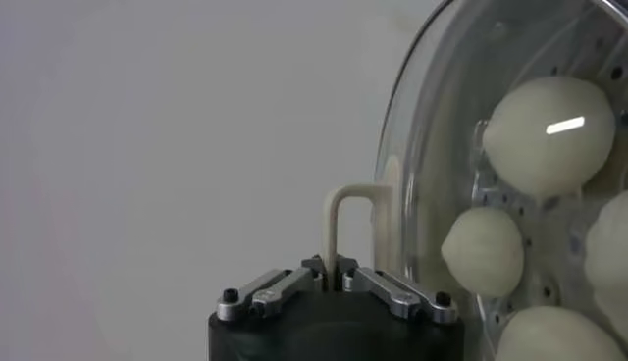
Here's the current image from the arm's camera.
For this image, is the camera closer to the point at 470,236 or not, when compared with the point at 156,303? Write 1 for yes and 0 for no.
1

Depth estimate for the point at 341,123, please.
0.529 metres

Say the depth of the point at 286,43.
0.544 metres

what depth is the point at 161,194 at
0.510 metres

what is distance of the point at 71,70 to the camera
0.518 metres

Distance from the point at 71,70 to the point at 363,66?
0.479 metres

